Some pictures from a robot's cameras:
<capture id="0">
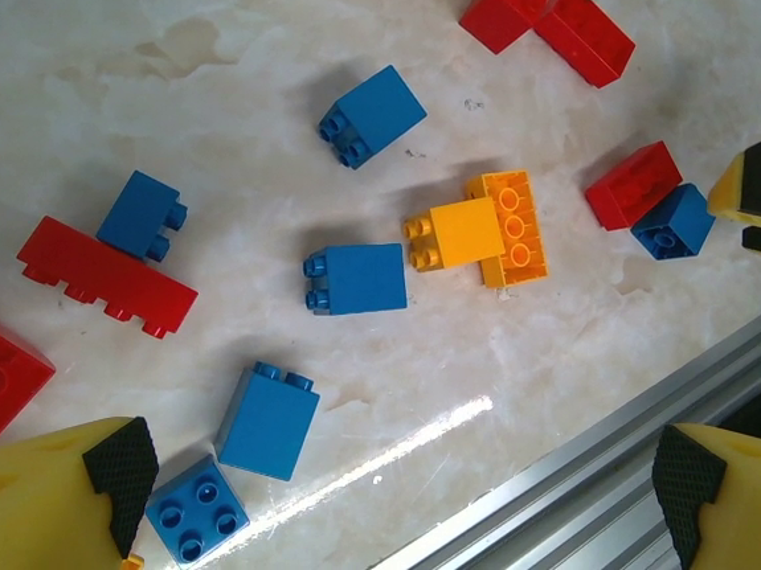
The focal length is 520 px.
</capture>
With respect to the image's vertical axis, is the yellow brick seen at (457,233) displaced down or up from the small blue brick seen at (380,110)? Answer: down
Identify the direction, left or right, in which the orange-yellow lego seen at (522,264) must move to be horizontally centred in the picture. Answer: left
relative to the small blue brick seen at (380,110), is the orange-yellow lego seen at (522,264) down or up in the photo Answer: down
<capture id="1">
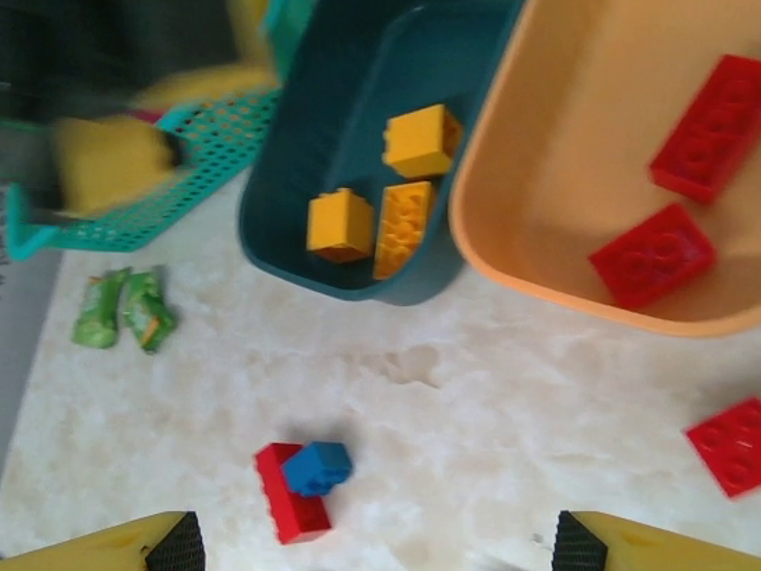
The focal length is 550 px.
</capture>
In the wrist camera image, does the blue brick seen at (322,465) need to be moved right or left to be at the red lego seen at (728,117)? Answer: right
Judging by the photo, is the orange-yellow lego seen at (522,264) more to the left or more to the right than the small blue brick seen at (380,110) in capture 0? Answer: right
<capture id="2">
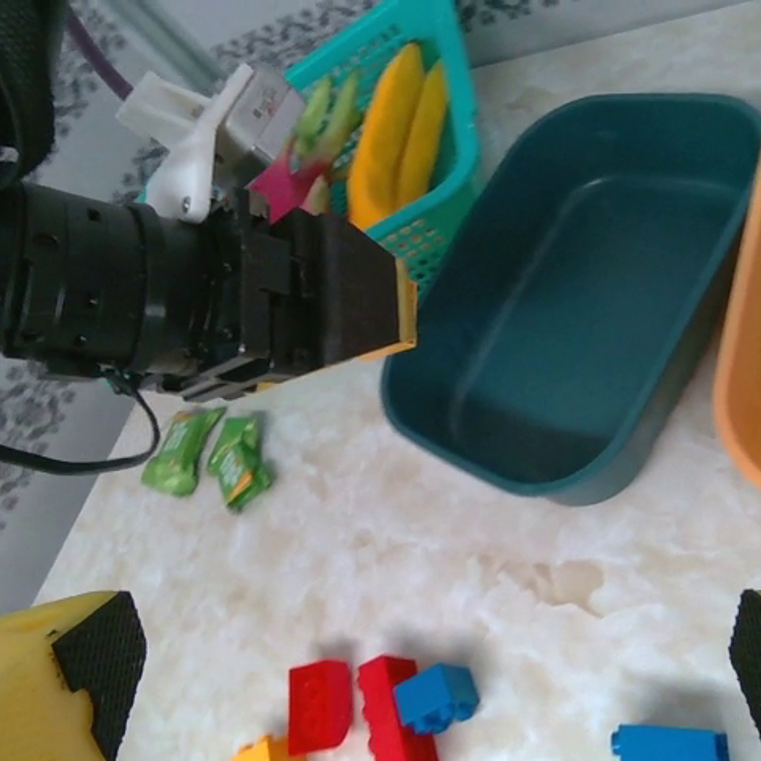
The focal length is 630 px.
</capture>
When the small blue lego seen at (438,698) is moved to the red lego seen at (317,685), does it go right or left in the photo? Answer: left
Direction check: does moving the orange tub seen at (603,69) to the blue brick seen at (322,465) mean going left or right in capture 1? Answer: left
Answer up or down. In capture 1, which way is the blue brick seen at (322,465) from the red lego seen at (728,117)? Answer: down
